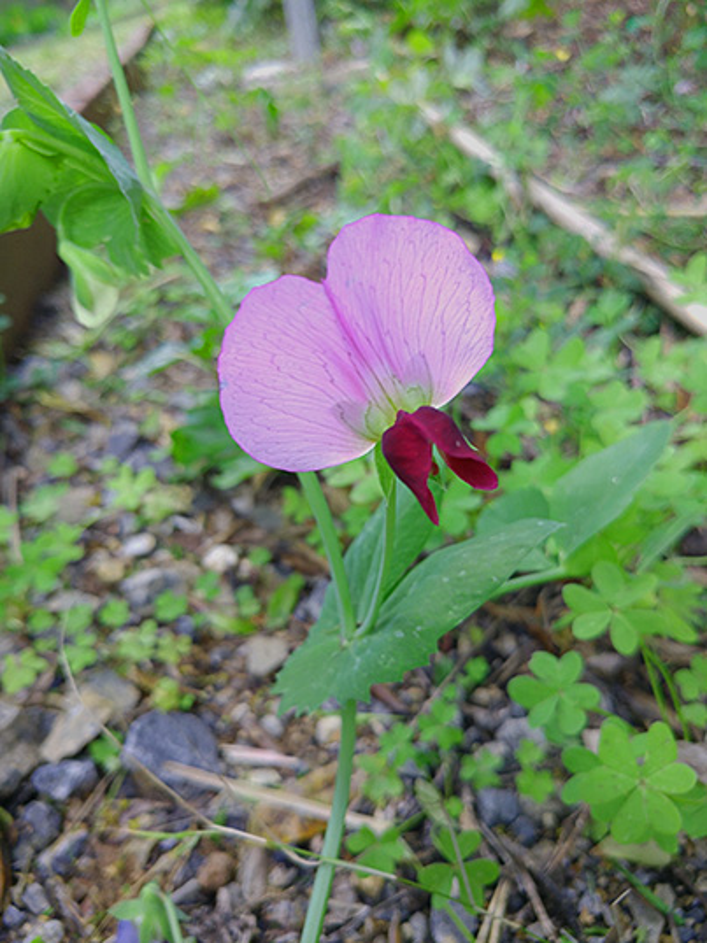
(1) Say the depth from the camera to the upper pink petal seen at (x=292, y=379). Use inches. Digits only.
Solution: 3.5
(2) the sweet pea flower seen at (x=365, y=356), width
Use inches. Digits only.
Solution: 1.1
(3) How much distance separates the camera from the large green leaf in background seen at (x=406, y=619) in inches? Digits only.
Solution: 4.3
